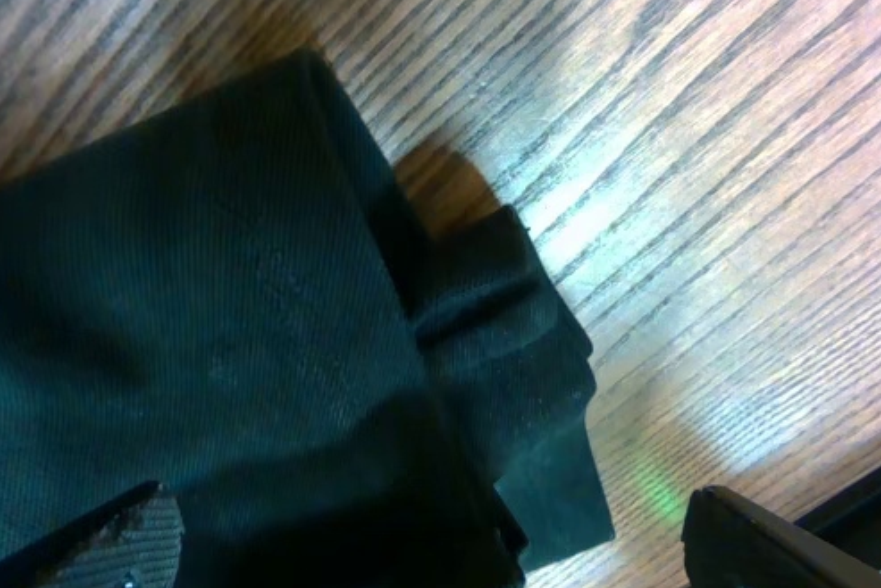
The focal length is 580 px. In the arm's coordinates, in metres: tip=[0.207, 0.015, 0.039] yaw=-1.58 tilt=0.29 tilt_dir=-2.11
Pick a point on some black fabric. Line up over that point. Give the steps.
Black fabric: at (188, 317)
Where the gripper would land: (395, 399)
Offset right in the picture: about -0.035 m
Offset up in the picture: about 0.024 m
Picture right, in the arm's axes = (cos(yaw), sin(yaw)) = (cos(-1.58), sin(-1.58)) = (-0.009, -1.000)
Picture up, in the arm's axes = (-sin(yaw), cos(yaw)) = (1.000, -0.009)
Move = offset right * picture right + offset up * picture up = -0.035 * (-0.009, -1.000) + 0.024 * (1.000, -0.009) = (0.024, 0.035) m
Goal = tip + move = (0.207, 0.015) + (0.024, 0.035) = (0.231, 0.050) m
Length of the move = sqrt(0.024^2 + 0.035^2) = 0.042 m
Lined up before the move (within 0.02 m)? 0.042 >= 0.02, so no
